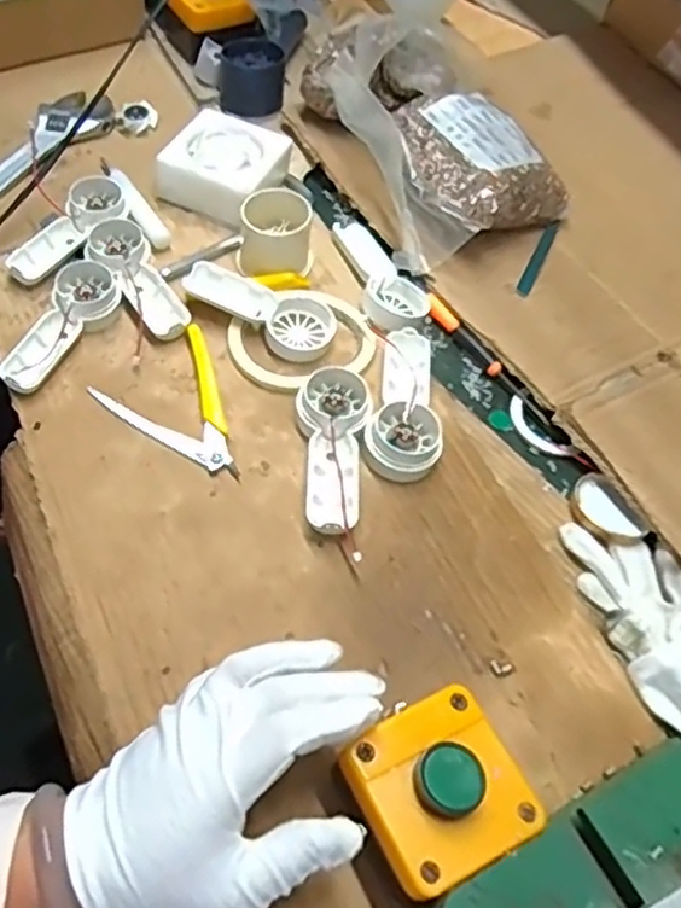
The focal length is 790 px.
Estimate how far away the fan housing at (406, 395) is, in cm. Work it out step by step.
Edges: (404, 328), (404, 484)
Physical size ~ 10.2 cm
Apparent size = 484 - 328 = 156 px
Distance from the camera = focal length * physical size / apparent size = 790 * 10.2 / 156 = 51.7 cm
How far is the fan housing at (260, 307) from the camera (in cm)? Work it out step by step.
Edges: (195, 263), (324, 353)
Physical size ~ 11.3 cm
Apparent size = sqrt((324 - 195)**2 + (353 - 263)**2) = 157 px
Distance from the camera = focal length * physical size / apparent size = 790 * 11.3 / 157 = 56.9 cm
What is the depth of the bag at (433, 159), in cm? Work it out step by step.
Edges: (356, 17), (487, 232)
Physical size ~ 19.9 cm
Apparent size = sqrt((487 - 356)**2 + (232 - 17)**2) = 252 px
Distance from the camera = focal length * physical size / apparent size = 790 * 19.9 / 252 = 62.4 cm
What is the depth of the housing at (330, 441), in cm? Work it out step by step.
Edges: (337, 366), (318, 534)
Physical size ~ 10.6 cm
Apparent size = sqrt((337 - 318)**2 + (534 - 366)**2) = 169 px
Distance from the camera = focal length * physical size / apparent size = 790 * 10.6 / 169 = 49.6 cm
